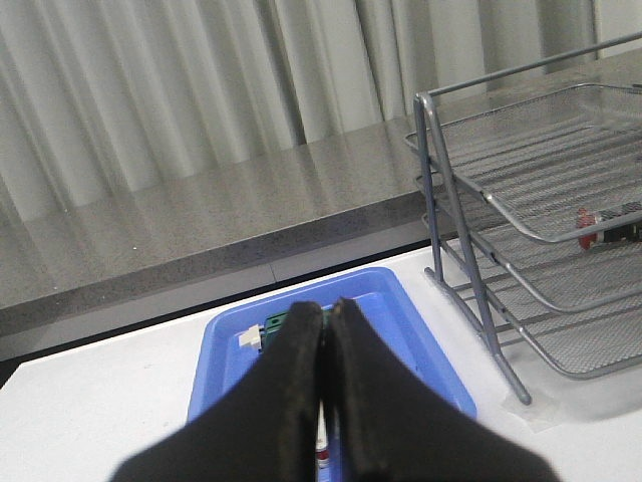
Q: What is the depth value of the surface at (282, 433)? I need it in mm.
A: Roughly 67 mm.
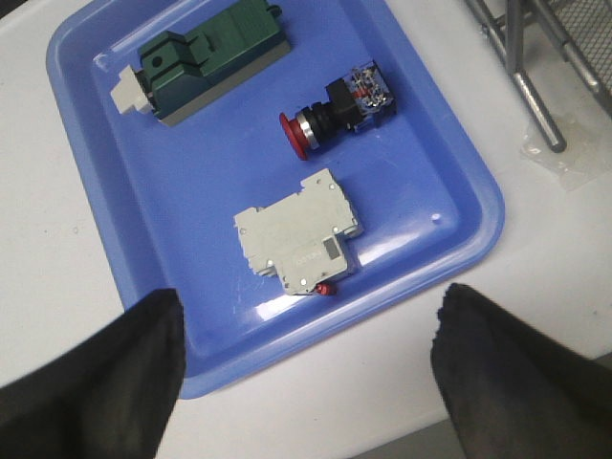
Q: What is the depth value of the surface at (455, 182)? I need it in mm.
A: Roughly 303 mm.
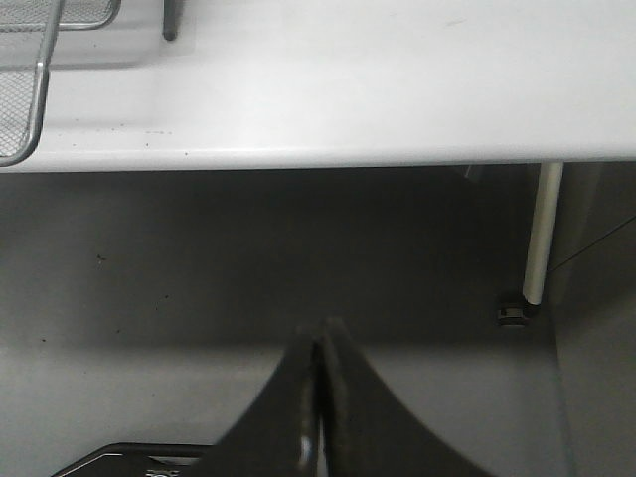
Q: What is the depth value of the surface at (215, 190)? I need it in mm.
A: Roughly 1158 mm.
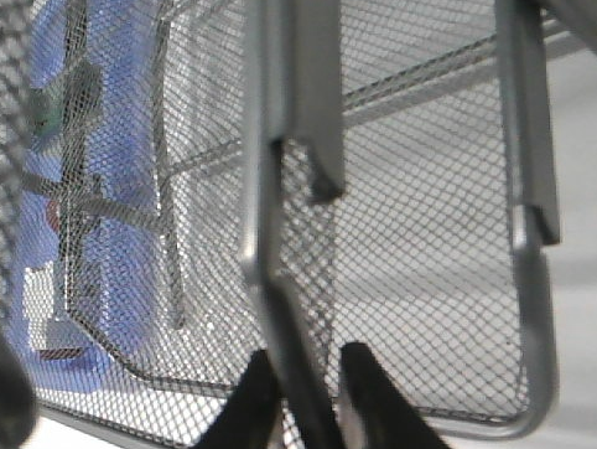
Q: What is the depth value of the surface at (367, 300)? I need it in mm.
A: Roughly 253 mm.
